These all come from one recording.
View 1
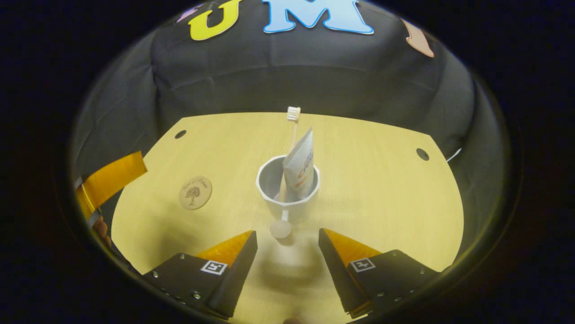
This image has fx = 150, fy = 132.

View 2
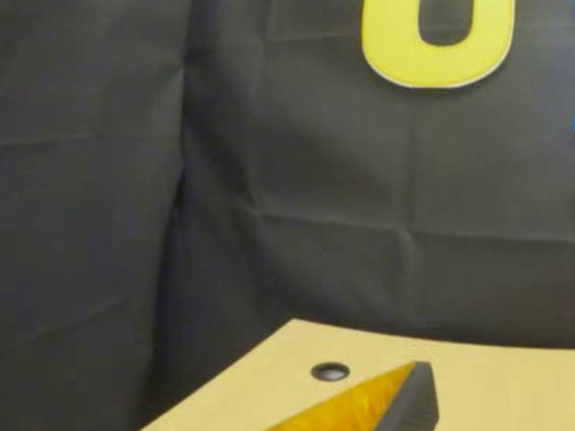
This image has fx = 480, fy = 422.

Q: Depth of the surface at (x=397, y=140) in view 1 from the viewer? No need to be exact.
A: 36 cm
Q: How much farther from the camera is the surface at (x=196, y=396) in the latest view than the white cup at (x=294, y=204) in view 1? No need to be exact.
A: 47 cm
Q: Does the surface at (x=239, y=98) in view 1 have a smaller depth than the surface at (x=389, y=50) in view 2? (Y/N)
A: Y
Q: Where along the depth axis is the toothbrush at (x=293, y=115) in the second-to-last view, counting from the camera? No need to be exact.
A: 17 cm
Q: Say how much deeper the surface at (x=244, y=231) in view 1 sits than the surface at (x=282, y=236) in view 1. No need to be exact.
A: 9 cm
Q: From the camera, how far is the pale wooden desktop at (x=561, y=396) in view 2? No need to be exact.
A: 52 cm
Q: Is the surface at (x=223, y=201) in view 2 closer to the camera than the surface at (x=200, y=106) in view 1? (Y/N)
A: N
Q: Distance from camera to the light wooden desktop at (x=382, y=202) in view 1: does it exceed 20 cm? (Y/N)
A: Y
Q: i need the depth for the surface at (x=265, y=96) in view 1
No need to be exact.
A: 49 cm
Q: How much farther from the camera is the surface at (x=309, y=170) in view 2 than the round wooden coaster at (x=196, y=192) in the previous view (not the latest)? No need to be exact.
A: 72 cm
